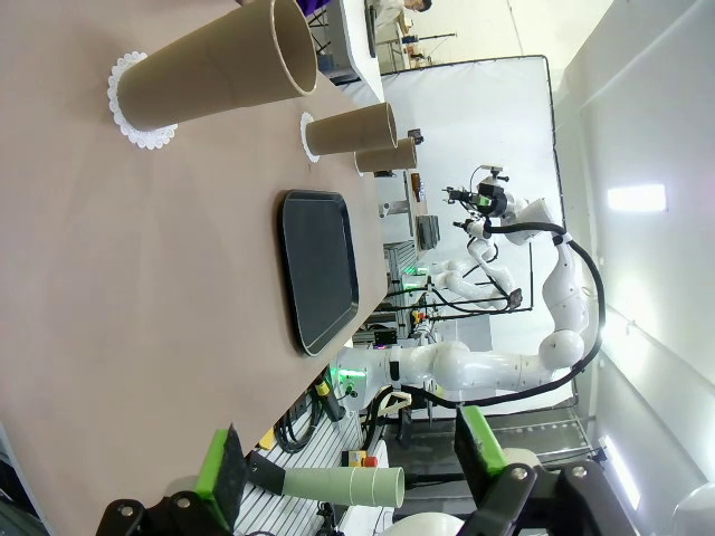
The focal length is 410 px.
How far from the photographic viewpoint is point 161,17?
315 mm

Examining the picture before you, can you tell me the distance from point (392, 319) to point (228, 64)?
2565 millimetres

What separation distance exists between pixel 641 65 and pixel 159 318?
3272mm

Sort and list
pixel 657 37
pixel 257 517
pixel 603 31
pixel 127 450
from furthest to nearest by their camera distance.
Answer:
pixel 603 31
pixel 657 37
pixel 257 517
pixel 127 450

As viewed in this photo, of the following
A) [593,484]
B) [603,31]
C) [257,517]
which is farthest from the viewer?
[603,31]

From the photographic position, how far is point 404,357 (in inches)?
43.24

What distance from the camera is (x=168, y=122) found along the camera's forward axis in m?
0.305

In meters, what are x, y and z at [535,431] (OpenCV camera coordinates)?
(2.108, 1.762, 4.056)

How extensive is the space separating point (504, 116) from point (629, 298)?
1.996m

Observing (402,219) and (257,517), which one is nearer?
(257,517)

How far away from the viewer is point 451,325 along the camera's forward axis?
323.6cm

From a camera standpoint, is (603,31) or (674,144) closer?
(674,144)

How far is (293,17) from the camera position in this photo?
0.919 feet

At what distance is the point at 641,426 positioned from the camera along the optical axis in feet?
8.646

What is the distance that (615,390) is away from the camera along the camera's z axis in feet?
10.847

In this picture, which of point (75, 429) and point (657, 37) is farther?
point (657, 37)

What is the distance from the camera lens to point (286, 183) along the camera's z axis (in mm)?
627

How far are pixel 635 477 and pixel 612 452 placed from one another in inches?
23.49

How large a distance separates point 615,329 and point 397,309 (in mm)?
2286

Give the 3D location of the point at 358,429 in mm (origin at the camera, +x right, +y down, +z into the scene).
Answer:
(27, 522, 1320)

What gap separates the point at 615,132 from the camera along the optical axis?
2.803 meters

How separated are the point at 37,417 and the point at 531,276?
3894mm

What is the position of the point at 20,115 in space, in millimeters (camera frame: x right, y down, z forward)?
(-215, -105, 185)
